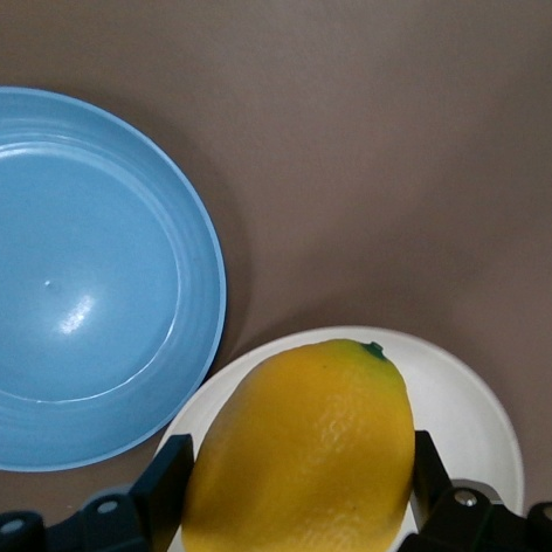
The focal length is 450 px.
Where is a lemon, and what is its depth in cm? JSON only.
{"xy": [301, 478], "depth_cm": 11.1}
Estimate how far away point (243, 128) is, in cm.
23.0
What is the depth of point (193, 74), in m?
0.224
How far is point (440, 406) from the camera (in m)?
0.251
